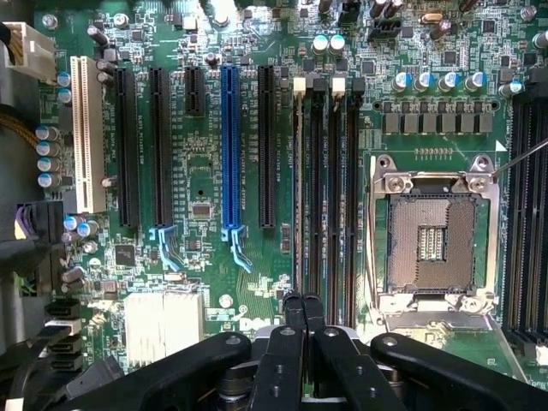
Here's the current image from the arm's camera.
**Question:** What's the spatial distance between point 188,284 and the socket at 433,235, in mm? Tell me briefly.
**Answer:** Close to 148 mm.

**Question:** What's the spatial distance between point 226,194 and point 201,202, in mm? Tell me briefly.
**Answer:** Close to 18 mm.

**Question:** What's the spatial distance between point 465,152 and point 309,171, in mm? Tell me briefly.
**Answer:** Close to 90 mm.

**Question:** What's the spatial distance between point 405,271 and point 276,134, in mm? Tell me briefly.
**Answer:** Close to 110 mm.

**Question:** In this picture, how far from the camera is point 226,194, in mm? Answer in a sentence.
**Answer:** It's 193 mm away.

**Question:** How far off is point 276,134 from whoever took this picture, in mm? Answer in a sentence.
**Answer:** That's 195 mm.

